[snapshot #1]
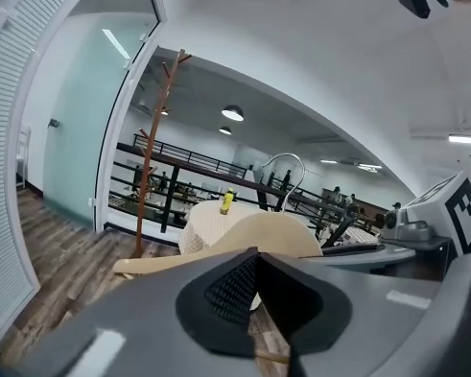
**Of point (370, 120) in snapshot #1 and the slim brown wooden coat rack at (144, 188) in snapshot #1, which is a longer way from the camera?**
point (370, 120) in snapshot #1

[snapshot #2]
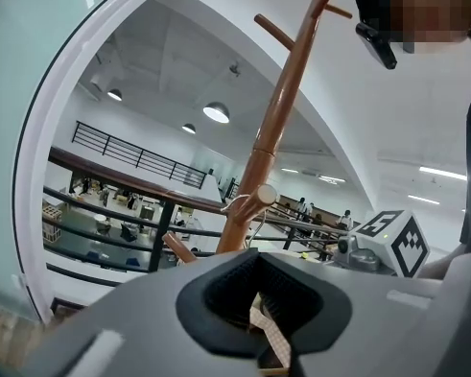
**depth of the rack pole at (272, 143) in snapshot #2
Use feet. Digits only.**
0.6

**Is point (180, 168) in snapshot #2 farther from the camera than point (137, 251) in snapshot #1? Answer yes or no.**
yes

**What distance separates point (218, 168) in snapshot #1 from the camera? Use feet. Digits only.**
26.7

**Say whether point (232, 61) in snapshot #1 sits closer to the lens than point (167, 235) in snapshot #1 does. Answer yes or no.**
yes

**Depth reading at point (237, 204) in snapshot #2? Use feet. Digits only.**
0.6

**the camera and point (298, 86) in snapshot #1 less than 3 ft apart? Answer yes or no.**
no

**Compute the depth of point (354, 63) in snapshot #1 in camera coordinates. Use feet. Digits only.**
4.5

